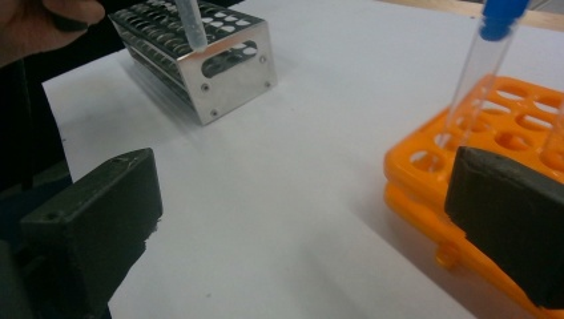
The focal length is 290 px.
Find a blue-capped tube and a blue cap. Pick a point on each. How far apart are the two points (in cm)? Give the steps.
Blue-capped tube: pixel (471, 85), depth: about 14.3 cm
Blue cap: pixel (496, 29), depth: about 12.5 cm
Gap in the image plane: about 2.0 cm
Depth gap = 14.3 - 12.5 = 1.8 cm
Distance = sqrt(gap in the image plane^2 + depth gap^2) = sqrt(2.0^2 + 1.8^2) = 2.7 cm
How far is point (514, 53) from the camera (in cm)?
30.4
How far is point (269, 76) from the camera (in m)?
0.323
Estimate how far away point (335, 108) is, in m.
0.289
